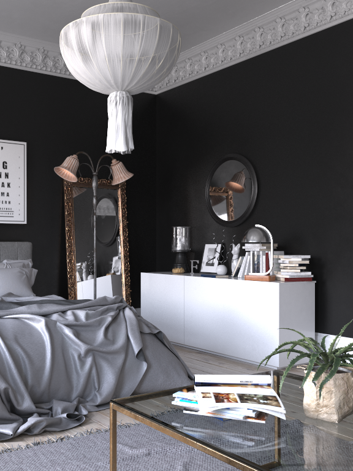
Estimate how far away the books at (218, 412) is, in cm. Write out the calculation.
Edges: (172, 403), (257, 415)
Physical span ≈ 35.2 cm
Span in pixels = √((257 - 172)² + (415 - 403)²) = 86 px
Focal length ≈ 540 px
Distance = focal length × physical span / span in pixels = 540 × 35.2 / 86 = 221.0 cm
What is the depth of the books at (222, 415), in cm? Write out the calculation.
Edges: (183, 411), (266, 417)
Physical span ≈ 34.2 cm
Span in pixels = √((266 - 183)² + (417 - 411)²) = 83 px
Distance = focal length × physical span / span in pixels = 540 × 34.2 / 83 = 222.5 cm
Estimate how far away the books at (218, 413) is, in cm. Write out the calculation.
Edges: (171, 403), (255, 416)
Physical span ≈ 34.7 cm
Span in pixels = √((255 - 171)² + (416 - 403)²) = 85 px
Distance = focal length × physical span / span in pixels = 540 × 34.7 / 85 = 220.4 cm
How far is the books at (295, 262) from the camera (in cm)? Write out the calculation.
Edges: (278, 262), (309, 263)
Physical span ≈ 32.2 cm
Span in pixels = √((309 - 278)² + (263 - 262)²) = 31 px
Distance = focal length × physical span / span in pixels = 540 × 32.2 / 31 = 560.9 cm
